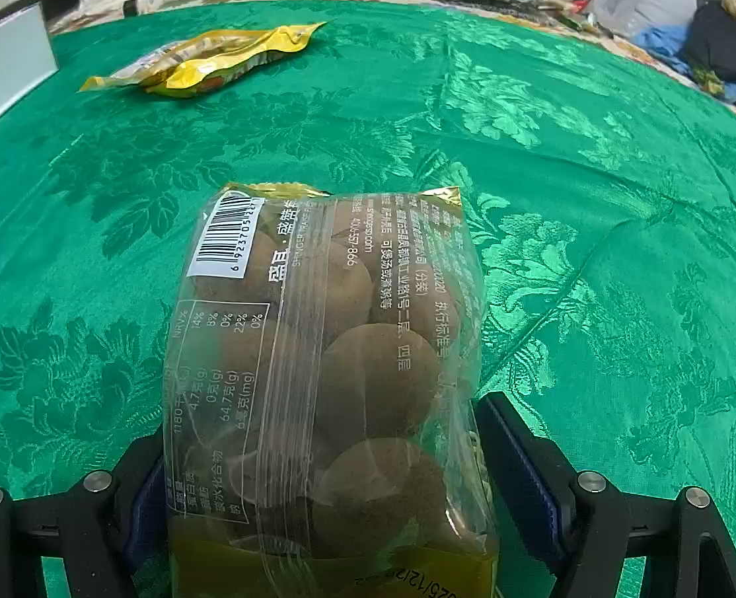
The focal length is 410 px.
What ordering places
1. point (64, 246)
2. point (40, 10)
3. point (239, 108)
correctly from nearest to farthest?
point (64, 246) → point (239, 108) → point (40, 10)

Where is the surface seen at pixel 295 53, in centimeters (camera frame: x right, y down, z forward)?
(-5.7, -20.5, 29.3)

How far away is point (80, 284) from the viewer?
142mm

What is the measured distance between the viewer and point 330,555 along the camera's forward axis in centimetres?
6.8

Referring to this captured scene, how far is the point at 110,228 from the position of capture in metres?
0.163

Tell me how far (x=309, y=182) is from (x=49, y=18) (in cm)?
183.1

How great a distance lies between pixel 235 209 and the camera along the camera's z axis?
0.323ft

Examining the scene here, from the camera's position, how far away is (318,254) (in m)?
0.091

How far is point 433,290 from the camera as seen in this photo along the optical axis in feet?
0.294

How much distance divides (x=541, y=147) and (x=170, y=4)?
1.074m

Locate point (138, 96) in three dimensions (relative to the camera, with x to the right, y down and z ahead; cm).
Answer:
(-17.6, -15.9, 25.3)

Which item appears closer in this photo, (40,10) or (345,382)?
(345,382)

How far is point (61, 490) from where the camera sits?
0.305 feet

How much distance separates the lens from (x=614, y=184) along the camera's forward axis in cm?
20.1

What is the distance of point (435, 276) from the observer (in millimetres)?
92

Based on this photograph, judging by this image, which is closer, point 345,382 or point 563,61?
point 345,382

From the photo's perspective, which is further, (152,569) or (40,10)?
(40,10)

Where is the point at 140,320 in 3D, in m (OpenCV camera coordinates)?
(-0.084, 0.008, 0.134)

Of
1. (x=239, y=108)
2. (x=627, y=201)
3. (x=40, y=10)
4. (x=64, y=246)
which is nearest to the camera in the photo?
(x=64, y=246)

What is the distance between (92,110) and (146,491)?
314 mm

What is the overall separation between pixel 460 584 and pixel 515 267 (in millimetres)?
121

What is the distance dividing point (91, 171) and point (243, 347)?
0.640ft

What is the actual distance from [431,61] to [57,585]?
0.383m
